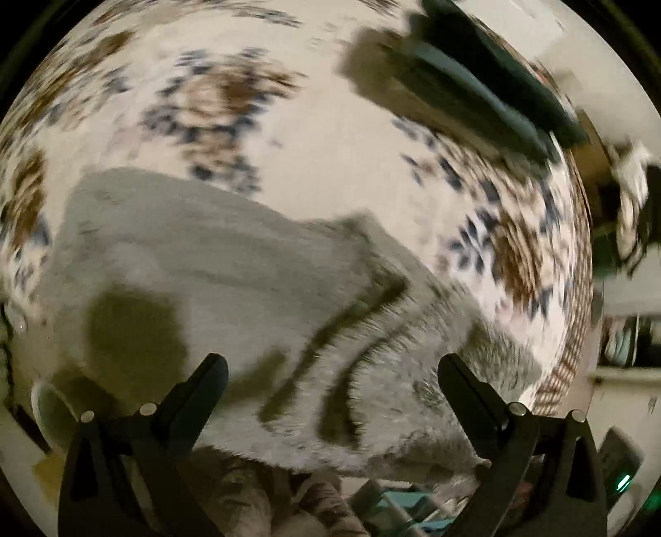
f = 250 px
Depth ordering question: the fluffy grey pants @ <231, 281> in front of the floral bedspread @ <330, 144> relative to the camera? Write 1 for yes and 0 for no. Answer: 1
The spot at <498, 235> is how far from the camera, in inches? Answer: 11.4 in.
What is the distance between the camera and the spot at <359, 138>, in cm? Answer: 25.1 cm.
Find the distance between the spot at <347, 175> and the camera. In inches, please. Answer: 9.6 in.
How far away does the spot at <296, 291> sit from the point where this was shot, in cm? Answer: 20.7 cm.
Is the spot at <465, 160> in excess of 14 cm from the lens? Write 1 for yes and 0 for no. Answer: 1
